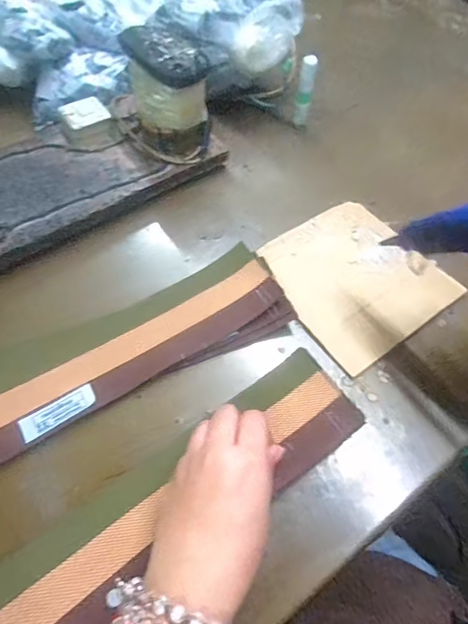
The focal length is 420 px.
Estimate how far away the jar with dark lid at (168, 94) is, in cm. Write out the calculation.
Edges: (162, 27), (162, 160)
True size ≈ 14.1 cm
Apparent size = 160 - 27 = 133 px
Distance = focal length · true size / apparent size = 420 · 14.1 / 133 = 44.5 cm
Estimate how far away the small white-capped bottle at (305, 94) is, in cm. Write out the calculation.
Edges: (311, 54), (298, 126)
True size ≈ 9.0 cm
Apparent size = √((311 - 298)² + (126 - 54)²) = 73 px
Distance = focal length · true size / apparent size = 420 · 9.0 / 73 = 51.8 cm
